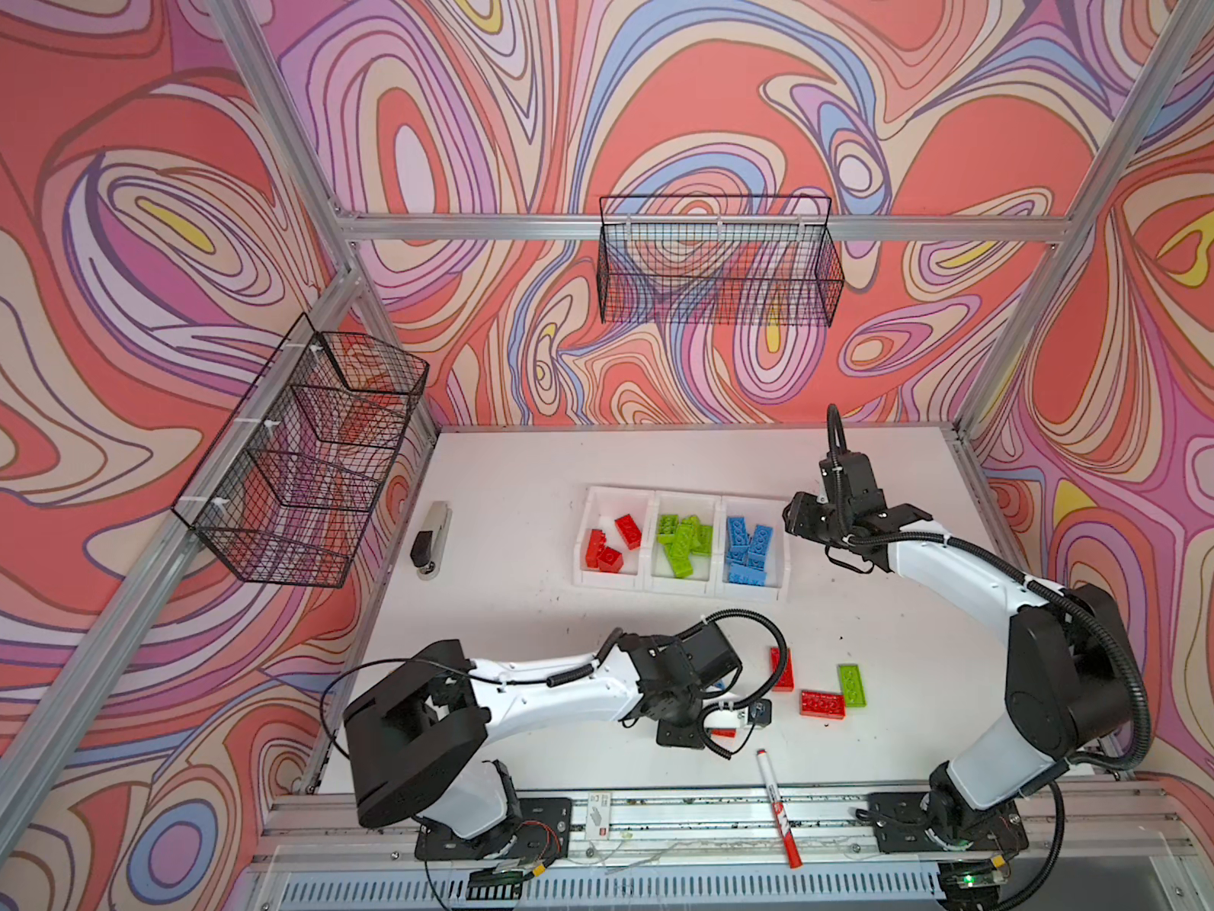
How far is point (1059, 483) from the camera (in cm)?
97.8
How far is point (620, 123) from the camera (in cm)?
84.1
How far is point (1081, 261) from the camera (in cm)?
94.0
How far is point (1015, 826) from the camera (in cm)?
74.4
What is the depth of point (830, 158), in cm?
88.4
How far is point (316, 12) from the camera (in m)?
0.722
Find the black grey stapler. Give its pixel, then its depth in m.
(427, 550), 0.982 m
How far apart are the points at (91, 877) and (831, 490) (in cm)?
86.6
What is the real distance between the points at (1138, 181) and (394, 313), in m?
1.240
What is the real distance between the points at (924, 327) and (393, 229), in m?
0.980
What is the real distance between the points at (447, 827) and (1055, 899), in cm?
74.2
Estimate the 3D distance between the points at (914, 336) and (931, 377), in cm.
13.0
